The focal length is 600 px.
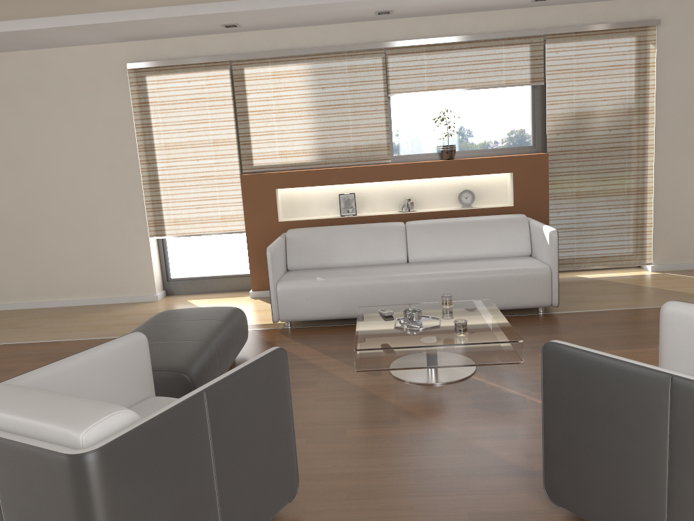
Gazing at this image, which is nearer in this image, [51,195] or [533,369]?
[533,369]

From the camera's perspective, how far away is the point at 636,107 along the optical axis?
554 cm

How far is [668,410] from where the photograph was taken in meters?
1.74

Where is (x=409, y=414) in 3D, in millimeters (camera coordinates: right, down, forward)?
(318, 791, 3085)

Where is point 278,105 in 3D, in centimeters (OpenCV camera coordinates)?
(-65, -146, 568)

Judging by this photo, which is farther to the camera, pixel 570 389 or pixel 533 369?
pixel 533 369

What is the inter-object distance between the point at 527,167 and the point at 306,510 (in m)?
4.18

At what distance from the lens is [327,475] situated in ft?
8.39

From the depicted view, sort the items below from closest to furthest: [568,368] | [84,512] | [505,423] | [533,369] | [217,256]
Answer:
[84,512] → [568,368] → [505,423] → [533,369] → [217,256]

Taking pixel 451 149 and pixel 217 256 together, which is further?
pixel 217 256

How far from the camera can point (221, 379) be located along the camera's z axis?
1.93m

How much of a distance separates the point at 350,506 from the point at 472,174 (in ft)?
12.9

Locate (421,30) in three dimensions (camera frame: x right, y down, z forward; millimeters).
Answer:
(688, -2107, 5521)

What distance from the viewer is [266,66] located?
5.63 metres

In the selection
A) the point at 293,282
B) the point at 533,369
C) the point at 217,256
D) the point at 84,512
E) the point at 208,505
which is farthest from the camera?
the point at 217,256

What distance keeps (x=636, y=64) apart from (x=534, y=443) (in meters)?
4.20

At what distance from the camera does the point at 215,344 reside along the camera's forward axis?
350cm

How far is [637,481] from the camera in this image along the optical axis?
6.08ft

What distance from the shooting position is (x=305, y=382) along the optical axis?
363 cm

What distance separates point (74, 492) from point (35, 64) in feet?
17.7

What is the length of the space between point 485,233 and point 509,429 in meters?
2.54

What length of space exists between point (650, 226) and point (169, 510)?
5356 millimetres

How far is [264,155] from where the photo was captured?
18.9 feet
